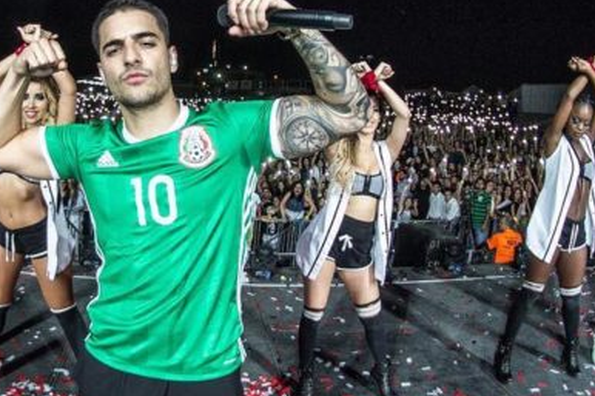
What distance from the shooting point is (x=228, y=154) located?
7.06ft

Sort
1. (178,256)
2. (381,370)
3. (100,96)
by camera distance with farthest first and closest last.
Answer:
(100,96) → (381,370) → (178,256)

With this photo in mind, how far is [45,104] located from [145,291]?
271cm

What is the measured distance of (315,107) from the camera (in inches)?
87.4

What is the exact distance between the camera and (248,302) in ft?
23.0

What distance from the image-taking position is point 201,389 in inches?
85.0

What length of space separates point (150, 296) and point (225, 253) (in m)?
0.33

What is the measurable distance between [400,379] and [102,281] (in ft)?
12.4

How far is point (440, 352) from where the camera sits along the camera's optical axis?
6096mm

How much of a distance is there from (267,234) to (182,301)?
24.9ft

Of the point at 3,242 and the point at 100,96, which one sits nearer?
the point at 3,242

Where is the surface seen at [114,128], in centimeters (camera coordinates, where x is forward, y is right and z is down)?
(225, -73, -28)

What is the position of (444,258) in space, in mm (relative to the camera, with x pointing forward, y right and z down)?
(9442, 2159, 892)

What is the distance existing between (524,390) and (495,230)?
677cm

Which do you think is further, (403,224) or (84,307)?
(403,224)

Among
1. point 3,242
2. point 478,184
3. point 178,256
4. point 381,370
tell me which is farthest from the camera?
point 478,184

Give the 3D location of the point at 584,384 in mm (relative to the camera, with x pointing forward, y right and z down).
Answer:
(5682, 2430, 1602)

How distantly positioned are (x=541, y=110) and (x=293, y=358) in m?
47.9

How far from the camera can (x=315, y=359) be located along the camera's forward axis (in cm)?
555

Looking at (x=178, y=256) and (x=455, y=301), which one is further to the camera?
(x=455, y=301)

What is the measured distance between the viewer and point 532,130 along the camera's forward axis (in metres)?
31.6

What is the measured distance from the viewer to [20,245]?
14.0 feet

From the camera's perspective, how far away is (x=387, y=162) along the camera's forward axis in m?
5.05
